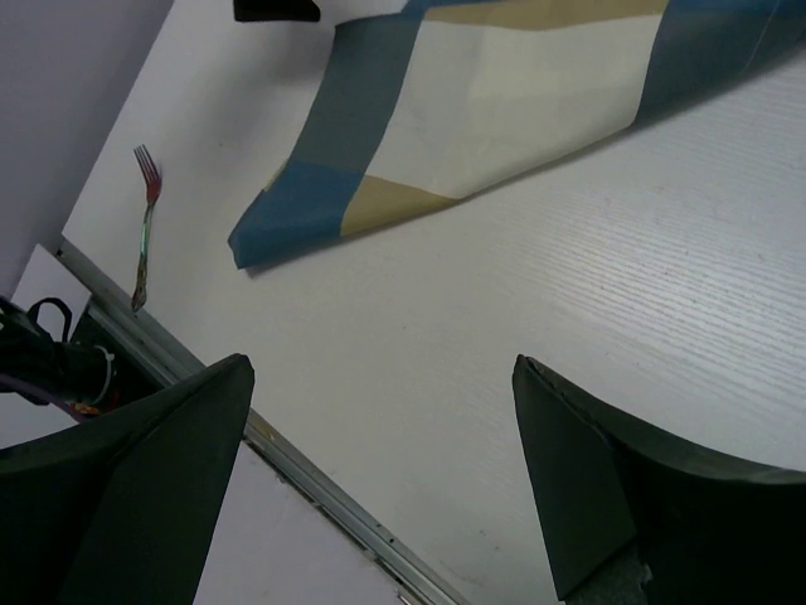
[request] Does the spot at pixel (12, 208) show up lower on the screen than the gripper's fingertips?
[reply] no
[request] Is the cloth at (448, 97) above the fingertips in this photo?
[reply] yes
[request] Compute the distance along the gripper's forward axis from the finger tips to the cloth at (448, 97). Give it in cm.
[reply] 31.4
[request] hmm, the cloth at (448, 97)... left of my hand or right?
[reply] right
